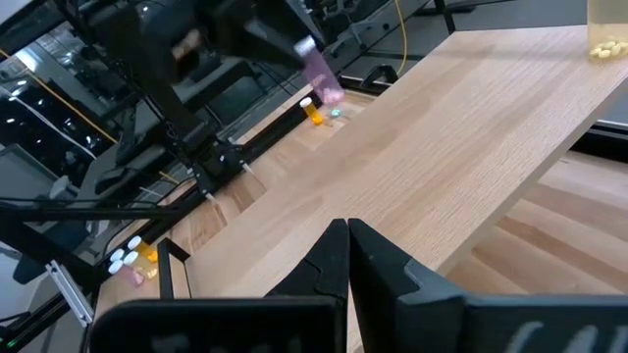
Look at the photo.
<question>What is the longest dimension of the pink bottle near (319, 75)?</question>
<answer>65 millimetres</answer>
<question>Width across the pink bottle near (319, 75), please.</question>
<answer>22 millimetres</answer>
<question>How far into the scene is the white cap near (114, 268), counting from the camera?</question>
<answer>590 millimetres</answer>
<question>Tell me the distance between the camera and the pink bottle near (319, 75).</question>
<answer>292 millimetres</answer>
<question>How far does the pink bottle near (319, 75) sit from the white cap near (114, 268)?</question>
<answer>555 millimetres</answer>
